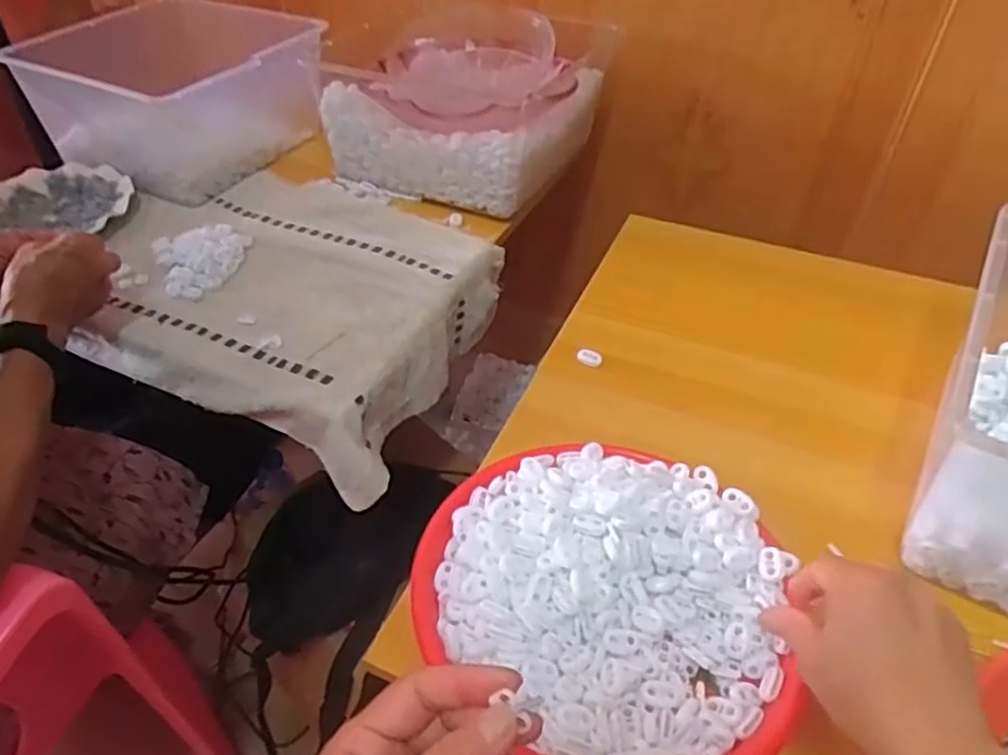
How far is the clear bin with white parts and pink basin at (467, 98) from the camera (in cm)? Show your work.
Opposite edges: (319, 109), (596, 109)
Real span ~ 33.4 cm
Span in pixels = 596 - 319 = 277 px
Focal length ~ 720 px
Depth = focal length * real span / span in pixels = 720 * 33.4 / 277 = 86.8 cm
